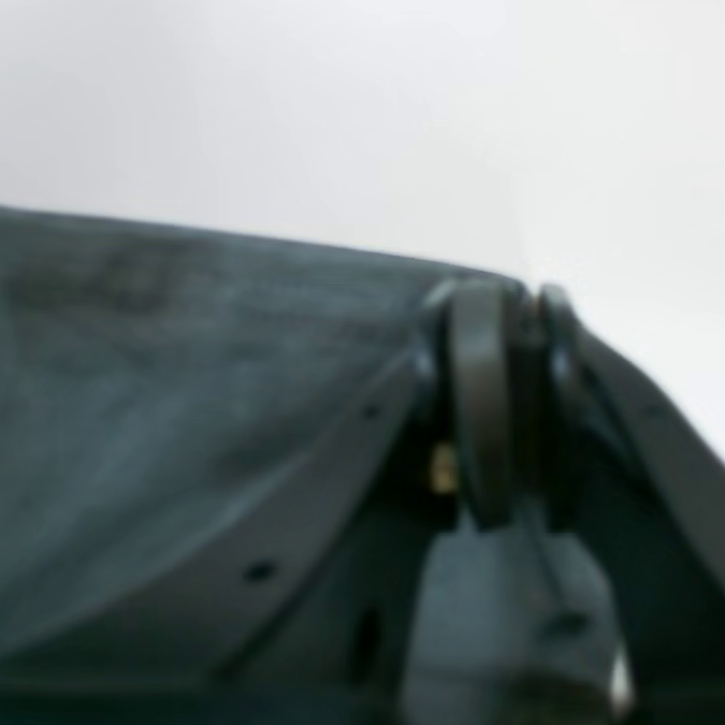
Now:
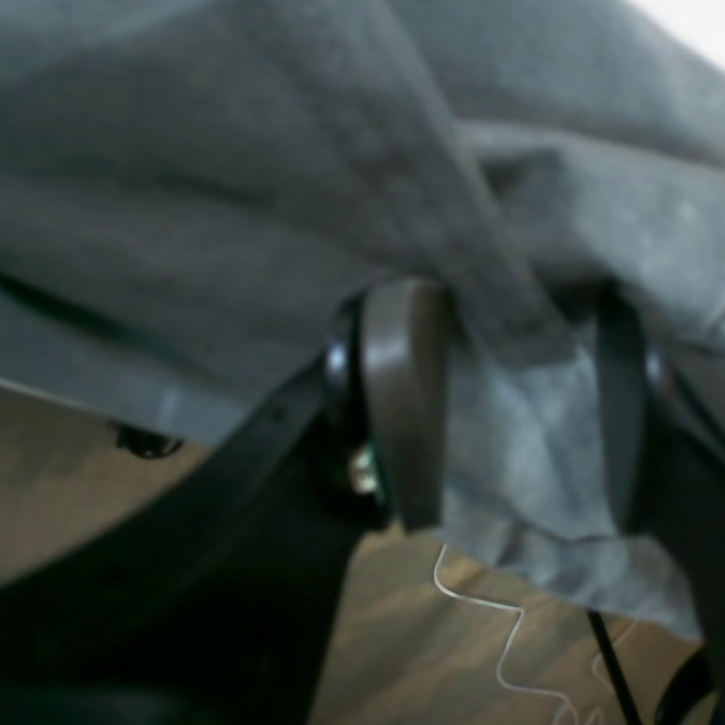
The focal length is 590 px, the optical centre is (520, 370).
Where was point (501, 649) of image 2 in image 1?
out of view
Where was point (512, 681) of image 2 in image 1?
out of view
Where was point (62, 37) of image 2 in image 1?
out of view
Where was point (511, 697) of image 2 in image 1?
out of view
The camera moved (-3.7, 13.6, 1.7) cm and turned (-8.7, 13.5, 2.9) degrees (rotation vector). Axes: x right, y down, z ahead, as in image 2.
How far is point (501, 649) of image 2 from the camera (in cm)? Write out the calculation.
Same point in image 1: out of view, so can't triangulate
Estimated depth ≈ 113.4 cm
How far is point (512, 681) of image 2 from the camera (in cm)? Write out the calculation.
Same point in image 1: out of view, so can't triangulate
Estimated depth ≈ 117.5 cm
